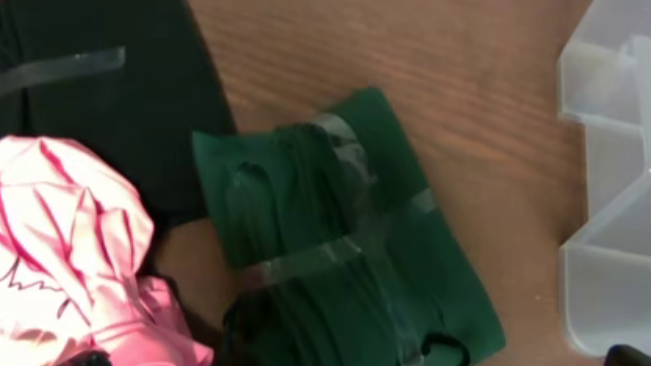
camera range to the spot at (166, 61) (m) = 0.31
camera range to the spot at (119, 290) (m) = 0.25
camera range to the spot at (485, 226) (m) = 0.33
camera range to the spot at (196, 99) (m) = 0.31
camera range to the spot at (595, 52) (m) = 0.34
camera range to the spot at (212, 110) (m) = 0.31
